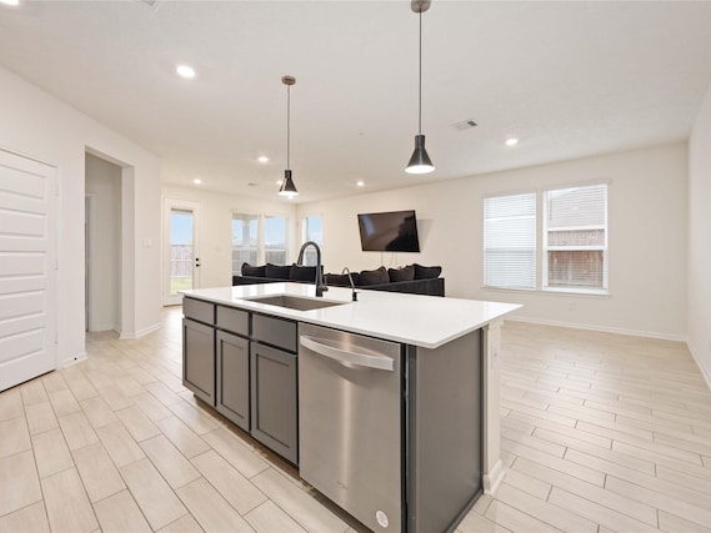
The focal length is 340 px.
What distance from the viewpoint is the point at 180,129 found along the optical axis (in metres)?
4.05

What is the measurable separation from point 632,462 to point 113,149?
225 inches

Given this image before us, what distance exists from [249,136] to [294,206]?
5.67 metres

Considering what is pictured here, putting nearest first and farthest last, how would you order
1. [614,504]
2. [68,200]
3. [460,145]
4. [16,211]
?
[614,504]
[16,211]
[68,200]
[460,145]

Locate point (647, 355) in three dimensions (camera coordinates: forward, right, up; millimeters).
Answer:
(4014, 3384, -1029)

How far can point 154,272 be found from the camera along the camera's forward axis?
505 centimetres

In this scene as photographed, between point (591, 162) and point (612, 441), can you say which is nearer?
point (612, 441)

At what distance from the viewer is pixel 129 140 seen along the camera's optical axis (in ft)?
14.6

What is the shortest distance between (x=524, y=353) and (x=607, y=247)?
2455mm

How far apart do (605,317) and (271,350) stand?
210 inches

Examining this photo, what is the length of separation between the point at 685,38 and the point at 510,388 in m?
2.92

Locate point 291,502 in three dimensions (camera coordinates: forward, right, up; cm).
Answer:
(166, -31, -116)

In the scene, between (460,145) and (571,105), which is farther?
(460,145)

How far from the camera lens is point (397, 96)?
3242 mm

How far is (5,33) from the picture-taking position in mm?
2338

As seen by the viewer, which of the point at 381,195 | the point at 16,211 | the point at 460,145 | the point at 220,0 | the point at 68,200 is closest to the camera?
the point at 220,0

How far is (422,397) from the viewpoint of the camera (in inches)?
51.8

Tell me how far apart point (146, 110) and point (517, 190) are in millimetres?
5553

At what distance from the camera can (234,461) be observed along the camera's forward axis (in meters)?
1.97

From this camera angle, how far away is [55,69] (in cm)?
279

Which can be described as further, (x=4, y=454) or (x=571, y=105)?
(x=571, y=105)

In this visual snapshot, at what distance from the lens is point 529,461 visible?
6.62 ft

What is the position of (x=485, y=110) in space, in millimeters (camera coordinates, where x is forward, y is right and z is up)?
(3561, 1345, 1623)
